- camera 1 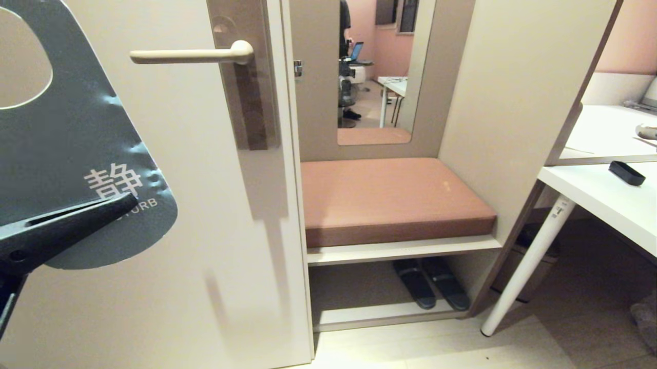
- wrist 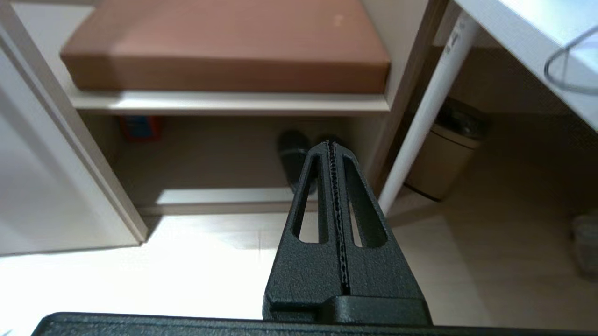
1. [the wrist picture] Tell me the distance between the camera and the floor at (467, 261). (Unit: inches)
35.6 in.
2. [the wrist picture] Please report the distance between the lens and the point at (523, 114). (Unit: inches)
54.1 in.
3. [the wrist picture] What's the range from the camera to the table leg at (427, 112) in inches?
23.3 in.
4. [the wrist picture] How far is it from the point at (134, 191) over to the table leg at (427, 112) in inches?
33.2 in.
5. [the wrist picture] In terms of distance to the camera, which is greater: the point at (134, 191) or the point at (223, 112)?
The point at (134, 191).
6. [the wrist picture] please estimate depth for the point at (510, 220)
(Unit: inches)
39.8 in.
